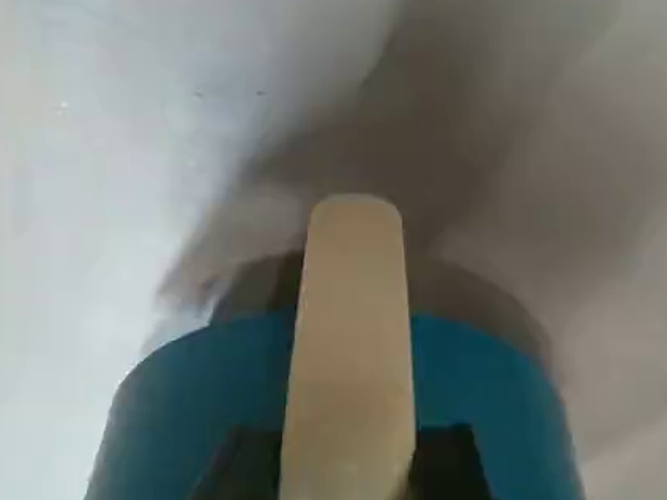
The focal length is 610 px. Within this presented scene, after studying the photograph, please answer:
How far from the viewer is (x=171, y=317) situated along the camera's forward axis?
299 millimetres

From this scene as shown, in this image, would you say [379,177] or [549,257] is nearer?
[379,177]

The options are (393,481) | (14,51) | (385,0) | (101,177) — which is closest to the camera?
(393,481)

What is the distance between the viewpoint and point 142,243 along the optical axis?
0.270 metres

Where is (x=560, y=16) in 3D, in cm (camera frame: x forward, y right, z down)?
(19.6, 7.5, -7.7)

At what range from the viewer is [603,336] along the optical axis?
0.291m

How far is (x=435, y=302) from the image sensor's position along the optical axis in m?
0.283

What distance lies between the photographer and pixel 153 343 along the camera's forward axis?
1.022ft

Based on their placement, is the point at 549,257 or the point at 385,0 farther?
the point at 549,257

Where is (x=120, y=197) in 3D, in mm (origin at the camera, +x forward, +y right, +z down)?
(255, -85, -21)

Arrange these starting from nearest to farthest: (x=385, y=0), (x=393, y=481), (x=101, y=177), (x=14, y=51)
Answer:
(x=393, y=481) < (x=385, y=0) < (x=14, y=51) < (x=101, y=177)

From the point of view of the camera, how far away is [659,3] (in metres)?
0.191

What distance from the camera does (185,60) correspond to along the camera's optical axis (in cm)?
21.6

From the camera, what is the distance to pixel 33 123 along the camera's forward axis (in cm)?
23.6

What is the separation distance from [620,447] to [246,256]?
25.4 centimetres

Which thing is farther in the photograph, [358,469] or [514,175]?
[514,175]

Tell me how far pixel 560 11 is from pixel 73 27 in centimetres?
16.2

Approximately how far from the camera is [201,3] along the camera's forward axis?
8.01 inches

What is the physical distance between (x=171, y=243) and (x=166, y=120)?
0.194ft

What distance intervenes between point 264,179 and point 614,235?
14.9 centimetres

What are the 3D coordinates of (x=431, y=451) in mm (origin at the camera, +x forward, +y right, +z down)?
(125, 20, 42)

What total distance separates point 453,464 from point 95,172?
0.188 metres

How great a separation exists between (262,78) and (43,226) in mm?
120
